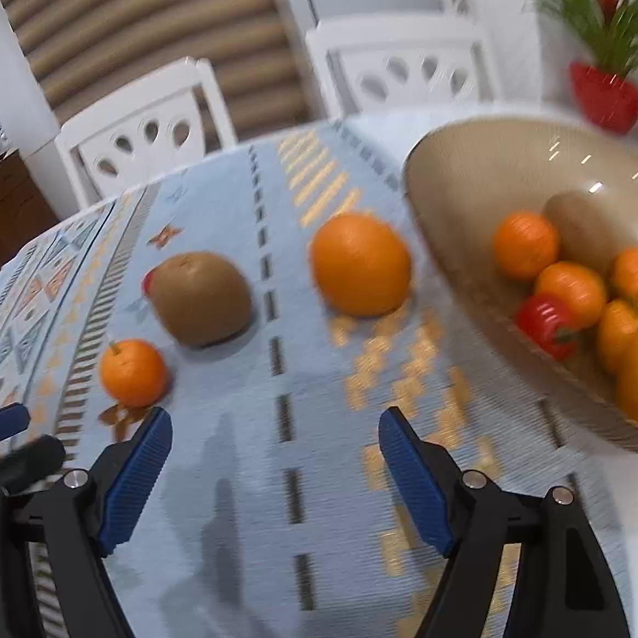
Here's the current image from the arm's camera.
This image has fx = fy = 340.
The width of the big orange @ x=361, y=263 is 5.3cm.
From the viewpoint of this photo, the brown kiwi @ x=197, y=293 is 17.5cm away.
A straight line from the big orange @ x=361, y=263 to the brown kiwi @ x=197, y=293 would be 8.5cm long.
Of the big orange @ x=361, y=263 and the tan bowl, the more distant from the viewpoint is the tan bowl.
